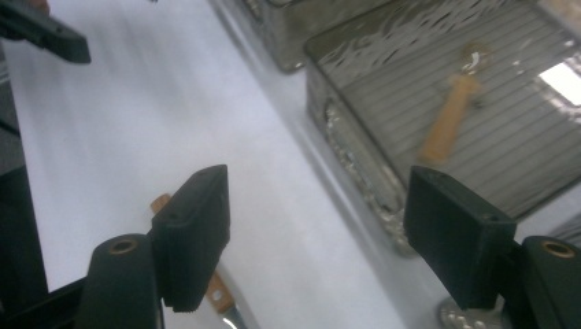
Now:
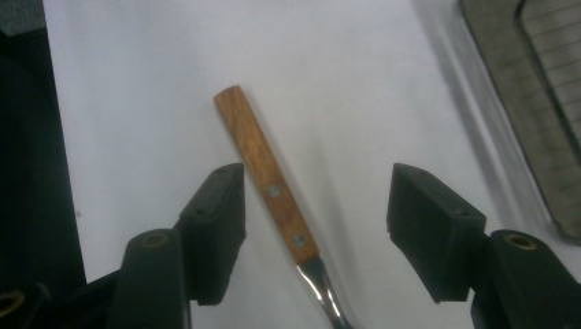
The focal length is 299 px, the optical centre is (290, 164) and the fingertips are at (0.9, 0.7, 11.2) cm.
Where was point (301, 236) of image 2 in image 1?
[219, 292]
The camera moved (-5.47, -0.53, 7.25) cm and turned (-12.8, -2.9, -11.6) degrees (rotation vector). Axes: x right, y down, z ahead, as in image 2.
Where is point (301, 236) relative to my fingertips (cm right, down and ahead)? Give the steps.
In image 1: (219, 292)
Lens distortion: small
Corrected for the turn = (219, 292) rotated by (12.8, 2.9, 11.6) degrees = (223, 204)
Parallax in x = 223 − 301 = -78 px
Pixels from centre = 223 − 290 = -67 px
Depth = (focal length × move right − pixels from centre × move ahead) / parallax = (299 × (-5.47) − (-67) × 7.25) / (-78) = (-1635.53 − (-485.75)) / (-78) = -1149.78 / (-78) = 14.7 cm
Right of the camera = (x − centre x) × depth / focal length = (301 − 290) × 14.7 / 299 = 0.5 cm
Down from the camera = (y − centre y) × depth / focal length = (236 − 164) × 14.7 / 299 = 3.5 cm
From the fingertips = (right, down, depth) − fingertips = (0.5, 3.5, 14.7) − (0.9, 0.7, 11.2) = (-0.4, 2.8, 3.5) cm
If I closed now, would that point be between the fingertips? no
